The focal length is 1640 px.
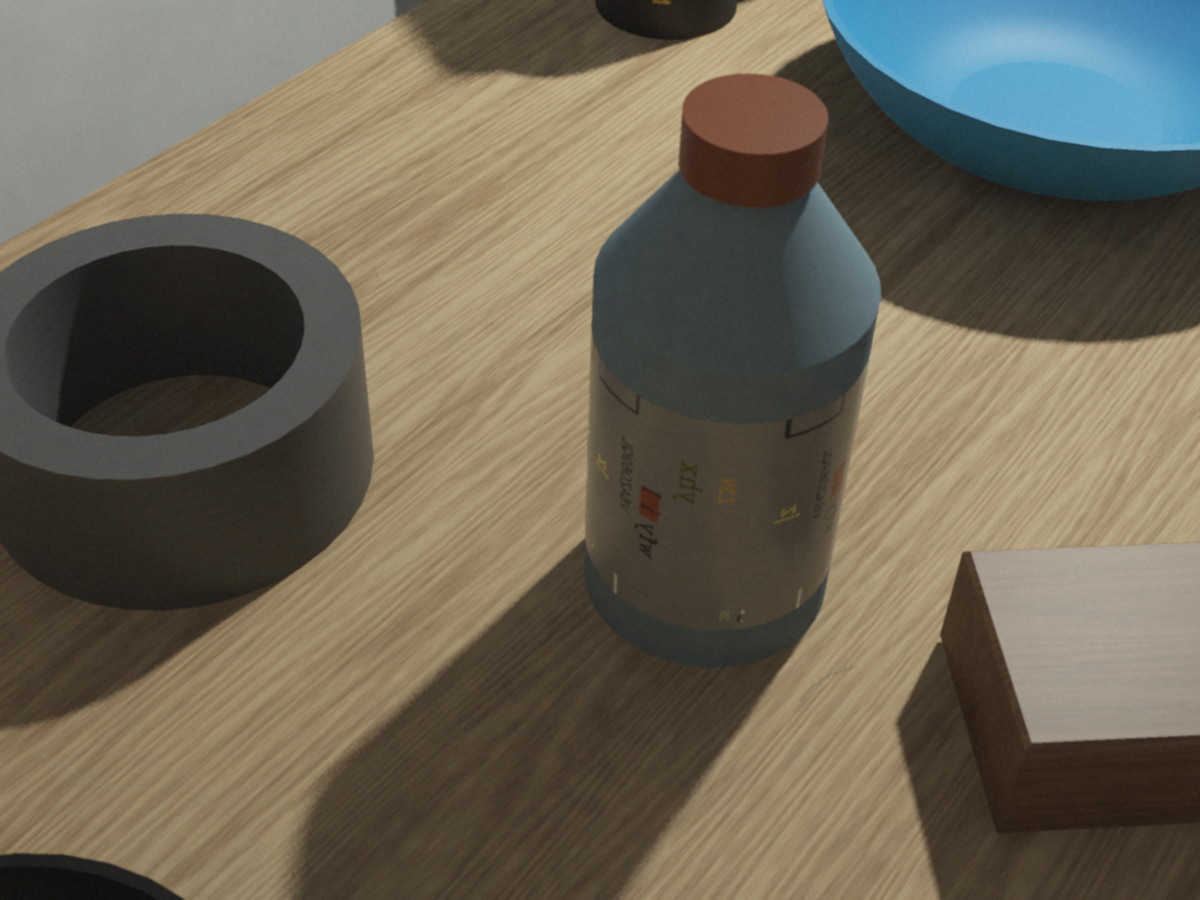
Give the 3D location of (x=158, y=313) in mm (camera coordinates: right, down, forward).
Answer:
(-126, -39, 467)

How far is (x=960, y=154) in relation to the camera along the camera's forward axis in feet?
1.730

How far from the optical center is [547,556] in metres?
0.438

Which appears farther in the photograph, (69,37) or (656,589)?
(69,37)

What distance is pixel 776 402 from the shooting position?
0.350 metres

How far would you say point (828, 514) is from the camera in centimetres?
39.2

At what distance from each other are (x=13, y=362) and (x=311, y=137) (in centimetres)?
17.9

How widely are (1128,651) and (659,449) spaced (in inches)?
4.63

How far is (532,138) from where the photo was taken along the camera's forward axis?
0.579 m

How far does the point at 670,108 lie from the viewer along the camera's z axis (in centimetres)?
59.5

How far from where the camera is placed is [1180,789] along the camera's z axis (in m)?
0.372

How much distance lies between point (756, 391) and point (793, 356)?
0.011 metres

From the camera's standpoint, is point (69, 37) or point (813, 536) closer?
point (813, 536)

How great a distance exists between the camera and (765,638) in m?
0.409

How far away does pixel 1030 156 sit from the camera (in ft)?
1.662

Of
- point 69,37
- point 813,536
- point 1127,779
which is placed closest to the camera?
point 1127,779

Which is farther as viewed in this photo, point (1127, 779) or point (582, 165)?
point (582, 165)

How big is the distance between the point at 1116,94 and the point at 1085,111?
18 mm

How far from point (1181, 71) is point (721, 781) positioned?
35.8 cm

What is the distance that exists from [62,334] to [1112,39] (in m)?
0.401

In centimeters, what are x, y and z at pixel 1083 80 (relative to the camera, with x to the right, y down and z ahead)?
(17.9, -13.7, 60.9)

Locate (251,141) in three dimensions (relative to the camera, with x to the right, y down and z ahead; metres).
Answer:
(-0.122, -0.108, 0.573)

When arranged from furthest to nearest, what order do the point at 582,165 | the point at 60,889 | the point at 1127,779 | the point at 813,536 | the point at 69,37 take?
1. the point at 69,37
2. the point at 582,165
3. the point at 813,536
4. the point at 1127,779
5. the point at 60,889
